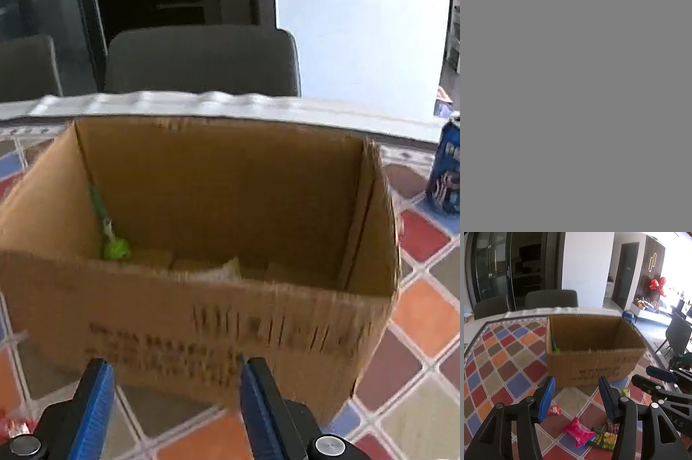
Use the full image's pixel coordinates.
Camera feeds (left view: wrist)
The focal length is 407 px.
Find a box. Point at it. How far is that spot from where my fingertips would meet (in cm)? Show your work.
Where the fingertips would meet: at (179, 372), depth ~ 12.9 cm
Box: at (204, 280), depth ~ 17.8 cm
Ahead = object depth - fingertip depth = 17.8 - 12.9 = 4.9 cm
Right of the fingertips ~ 1.1 cm
Down from the fingertips ~ -2.8 cm
Straight-line distance = sqrt(ahead**2 + right**2 + down**2) = sqrt(4.9**2 + 1.1**2 + (-2.8)**2) = 5.7 cm
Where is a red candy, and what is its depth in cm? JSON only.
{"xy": [9, 425], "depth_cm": 27.7}
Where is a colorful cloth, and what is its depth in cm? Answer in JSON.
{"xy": [454, 366], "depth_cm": 27.5}
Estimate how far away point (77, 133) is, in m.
0.32
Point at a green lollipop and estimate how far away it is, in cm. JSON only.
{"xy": [115, 249], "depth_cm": 37.5}
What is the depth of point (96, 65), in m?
1.60
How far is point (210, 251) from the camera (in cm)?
37.1
